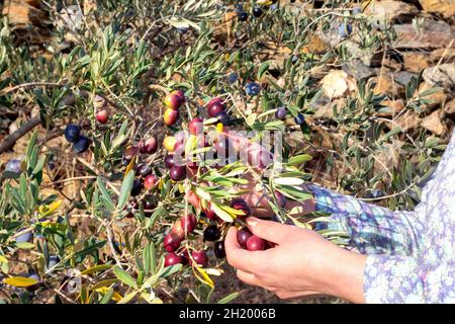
Looking through the camera, the floral patterned sleeve at (371,223) is about 46.8 in away.
